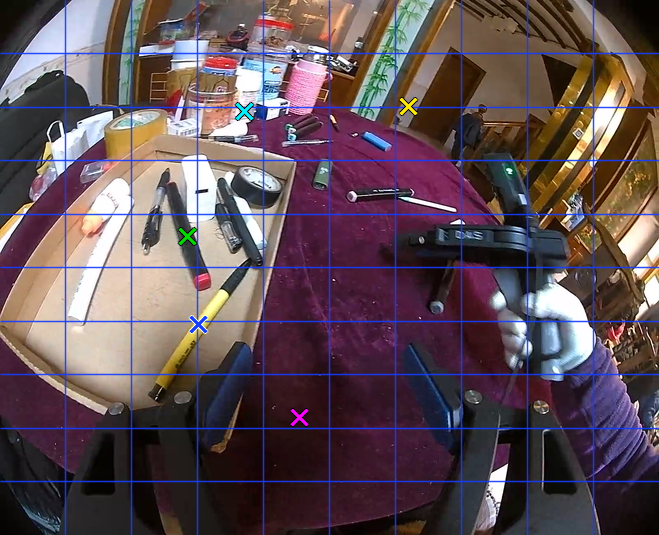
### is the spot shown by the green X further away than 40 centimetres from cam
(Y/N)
N.

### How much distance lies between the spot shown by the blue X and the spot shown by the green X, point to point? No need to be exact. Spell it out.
Eight centimetres.

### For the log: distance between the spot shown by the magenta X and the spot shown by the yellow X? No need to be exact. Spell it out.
Five hundred eighteen centimetres.

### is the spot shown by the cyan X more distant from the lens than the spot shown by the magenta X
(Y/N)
Y.

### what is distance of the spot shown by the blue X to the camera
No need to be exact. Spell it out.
Fifteen centimetres.

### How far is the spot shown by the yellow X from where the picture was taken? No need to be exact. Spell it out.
Three hundred eighty-two centimetres.

